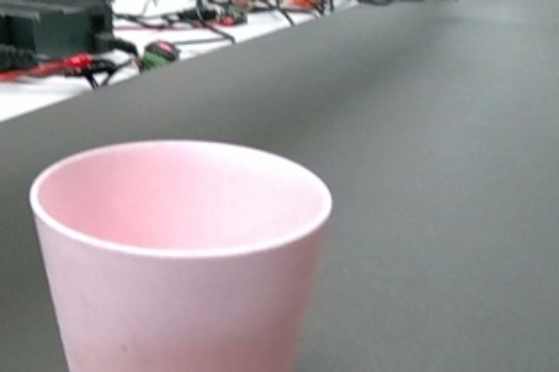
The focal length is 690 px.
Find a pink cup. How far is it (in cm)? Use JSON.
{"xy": [180, 310], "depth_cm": 15.0}
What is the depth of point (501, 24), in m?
1.03
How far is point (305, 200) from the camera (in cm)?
18.5
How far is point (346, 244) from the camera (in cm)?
33.7
